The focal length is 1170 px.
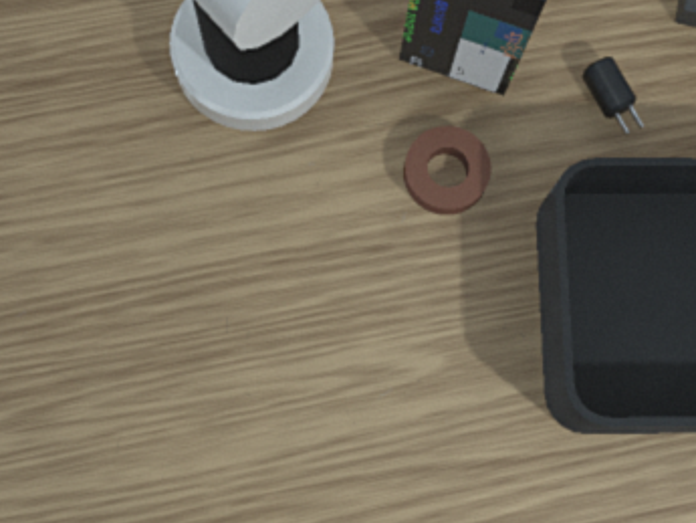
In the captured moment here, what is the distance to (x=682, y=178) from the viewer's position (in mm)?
864

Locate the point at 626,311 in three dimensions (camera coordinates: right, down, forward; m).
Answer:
(0.211, 0.038, 0.883)

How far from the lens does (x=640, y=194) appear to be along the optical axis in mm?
903

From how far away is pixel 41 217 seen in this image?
0.890 meters

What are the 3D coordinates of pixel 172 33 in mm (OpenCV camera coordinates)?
(-133, -174, 890)

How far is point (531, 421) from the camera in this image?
0.867 meters

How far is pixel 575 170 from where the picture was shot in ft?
2.720

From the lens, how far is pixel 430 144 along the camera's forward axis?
89.0cm

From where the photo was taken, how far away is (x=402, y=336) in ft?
2.881

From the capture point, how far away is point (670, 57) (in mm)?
931
